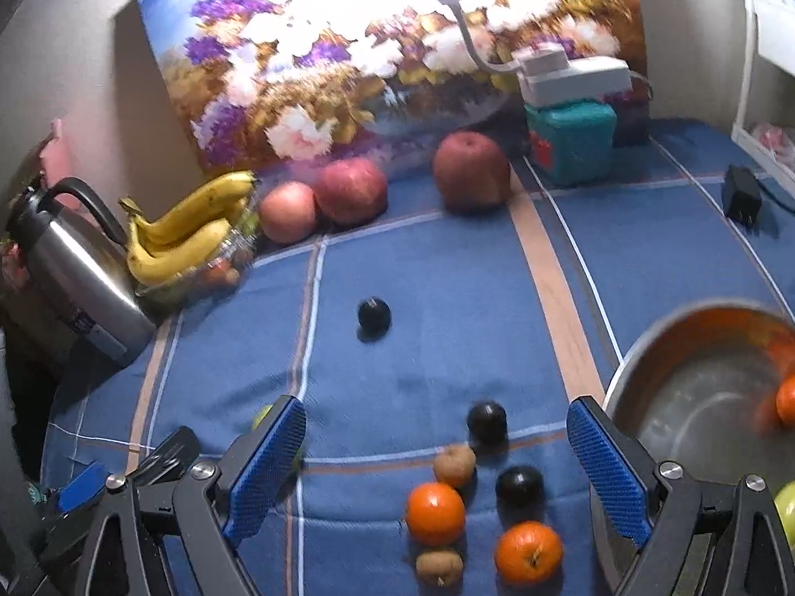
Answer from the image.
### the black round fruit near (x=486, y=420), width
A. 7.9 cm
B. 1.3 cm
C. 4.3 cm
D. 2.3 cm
D

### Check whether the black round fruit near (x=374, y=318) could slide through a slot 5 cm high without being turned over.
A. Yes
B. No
A

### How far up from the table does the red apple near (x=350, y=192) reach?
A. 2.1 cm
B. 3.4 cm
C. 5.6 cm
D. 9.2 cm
C

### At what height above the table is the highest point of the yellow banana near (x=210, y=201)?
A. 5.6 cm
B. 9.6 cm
B

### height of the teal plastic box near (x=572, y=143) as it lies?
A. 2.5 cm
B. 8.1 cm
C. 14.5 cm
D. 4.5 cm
B

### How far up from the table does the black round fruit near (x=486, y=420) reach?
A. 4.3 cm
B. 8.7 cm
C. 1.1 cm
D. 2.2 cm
D

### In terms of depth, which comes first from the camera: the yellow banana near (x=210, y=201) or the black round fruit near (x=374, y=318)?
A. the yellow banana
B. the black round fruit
B

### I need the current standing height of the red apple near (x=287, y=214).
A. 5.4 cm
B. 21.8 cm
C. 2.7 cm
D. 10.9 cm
A

